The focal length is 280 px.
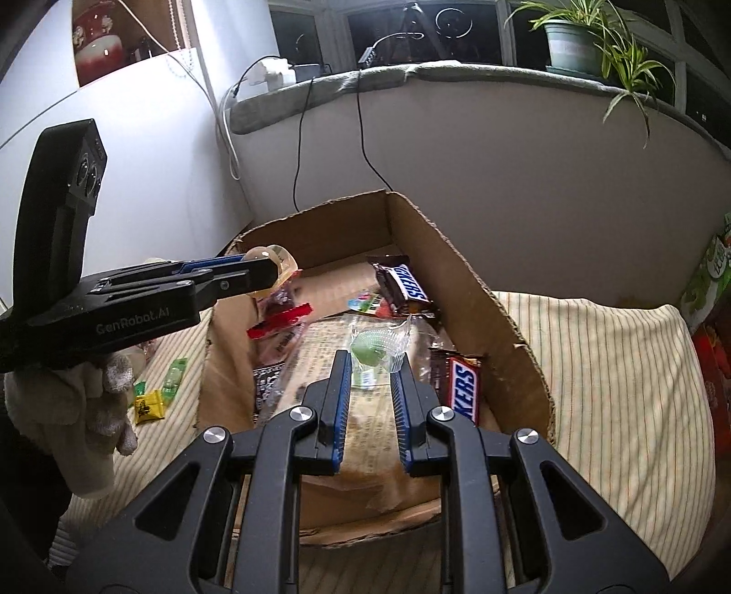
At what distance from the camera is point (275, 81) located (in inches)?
17.25

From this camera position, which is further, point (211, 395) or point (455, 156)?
point (455, 156)

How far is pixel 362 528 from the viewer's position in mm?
106

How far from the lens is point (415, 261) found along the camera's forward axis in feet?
0.817

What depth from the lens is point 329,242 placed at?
28.3cm

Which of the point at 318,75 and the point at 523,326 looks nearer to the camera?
the point at 523,326

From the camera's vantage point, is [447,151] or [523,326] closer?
[523,326]

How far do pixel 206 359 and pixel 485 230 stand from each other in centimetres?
50.9

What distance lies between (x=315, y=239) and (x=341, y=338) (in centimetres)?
13.5

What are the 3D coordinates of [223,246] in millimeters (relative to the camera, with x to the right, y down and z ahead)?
(-364, -107, 638)

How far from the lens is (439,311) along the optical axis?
0.211 metres

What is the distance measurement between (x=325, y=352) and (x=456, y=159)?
16.23 inches

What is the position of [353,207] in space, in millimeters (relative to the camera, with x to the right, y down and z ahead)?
(-14, -80, 270)

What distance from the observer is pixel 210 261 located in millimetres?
162

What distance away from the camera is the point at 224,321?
189 millimetres

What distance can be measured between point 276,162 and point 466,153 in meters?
0.393

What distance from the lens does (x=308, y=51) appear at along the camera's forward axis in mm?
840
